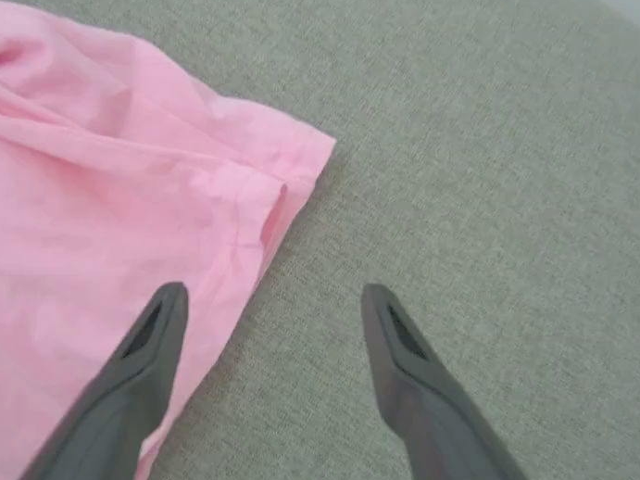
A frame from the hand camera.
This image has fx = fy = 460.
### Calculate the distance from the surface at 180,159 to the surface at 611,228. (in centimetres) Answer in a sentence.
The surface at 180,159 and the surface at 611,228 sit about 21.2 cm from each other.

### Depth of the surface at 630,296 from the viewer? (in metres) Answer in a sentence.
The distance from the camera to the surface at 630,296 is 0.227 m.

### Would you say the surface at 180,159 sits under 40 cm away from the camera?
yep

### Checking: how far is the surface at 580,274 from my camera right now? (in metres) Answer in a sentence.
The surface at 580,274 appears at a camera distance of 0.227 m.

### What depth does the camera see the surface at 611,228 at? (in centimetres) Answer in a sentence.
From the lens, the surface at 611,228 is about 24.1 cm away.

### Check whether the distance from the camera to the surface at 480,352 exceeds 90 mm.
yep

